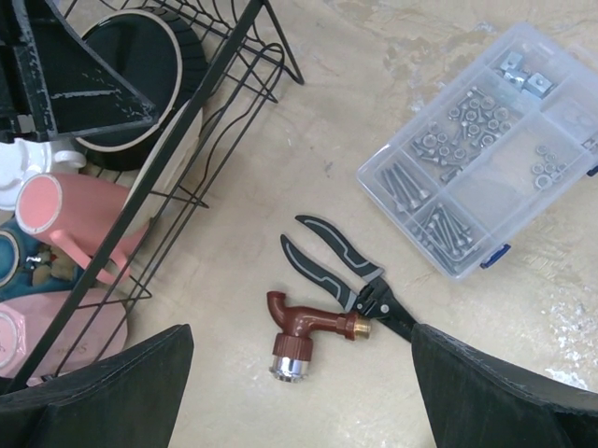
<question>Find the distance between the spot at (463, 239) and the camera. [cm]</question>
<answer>34.9 cm.</answer>
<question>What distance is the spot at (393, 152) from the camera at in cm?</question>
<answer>38.6 cm.</answer>
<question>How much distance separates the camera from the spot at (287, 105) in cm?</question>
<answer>45.3 cm.</answer>
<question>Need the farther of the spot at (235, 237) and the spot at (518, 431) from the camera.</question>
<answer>The spot at (235, 237).</answer>
